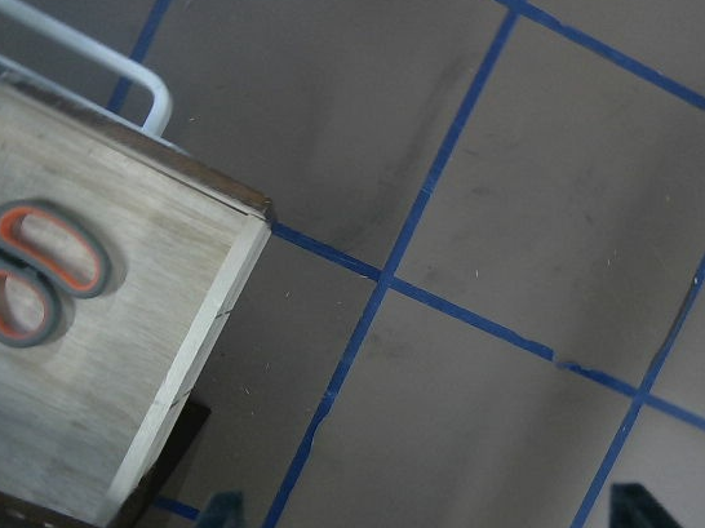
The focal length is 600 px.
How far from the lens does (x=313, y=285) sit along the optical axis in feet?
1.584

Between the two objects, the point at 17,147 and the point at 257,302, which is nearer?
the point at 17,147

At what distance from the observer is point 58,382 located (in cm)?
35.5

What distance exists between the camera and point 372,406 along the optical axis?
0.489 metres

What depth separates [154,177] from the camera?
1.186 feet

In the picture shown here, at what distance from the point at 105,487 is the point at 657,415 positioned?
16.92 inches

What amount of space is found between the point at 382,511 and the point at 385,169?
11.13 inches

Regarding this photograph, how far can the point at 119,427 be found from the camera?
0.357 metres

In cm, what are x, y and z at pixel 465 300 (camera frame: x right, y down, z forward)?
(9.2, 3.0, 48.6)

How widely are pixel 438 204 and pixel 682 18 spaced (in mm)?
249

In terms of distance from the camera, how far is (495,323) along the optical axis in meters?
0.488

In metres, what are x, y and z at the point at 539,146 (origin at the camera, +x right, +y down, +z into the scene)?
(0.151, -0.095, 0.481)

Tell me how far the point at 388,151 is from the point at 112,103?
0.702ft

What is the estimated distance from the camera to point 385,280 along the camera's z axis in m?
0.484

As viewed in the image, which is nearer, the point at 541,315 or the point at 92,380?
the point at 92,380

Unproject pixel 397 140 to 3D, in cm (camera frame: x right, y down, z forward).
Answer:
(3.5, -9.8, 47.8)

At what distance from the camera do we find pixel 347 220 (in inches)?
18.91

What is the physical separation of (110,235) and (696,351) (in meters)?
0.464

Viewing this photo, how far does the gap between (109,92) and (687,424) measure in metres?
0.544

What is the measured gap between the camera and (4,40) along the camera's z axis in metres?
0.465

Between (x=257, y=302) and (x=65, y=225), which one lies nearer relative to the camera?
(x=65, y=225)
